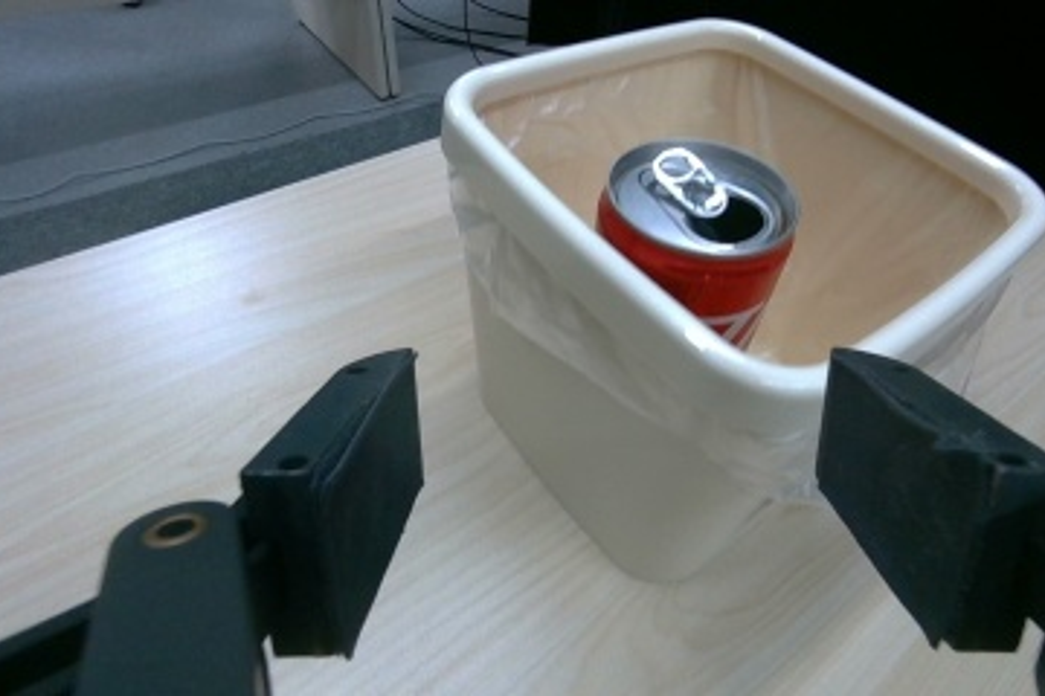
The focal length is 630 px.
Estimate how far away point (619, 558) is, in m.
0.259
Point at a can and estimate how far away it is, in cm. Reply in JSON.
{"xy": [695, 210], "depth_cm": 17.2}
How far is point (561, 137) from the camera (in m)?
0.249
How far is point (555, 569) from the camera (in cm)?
26.1
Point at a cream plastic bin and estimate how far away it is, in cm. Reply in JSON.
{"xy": [657, 421], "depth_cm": 17.9}
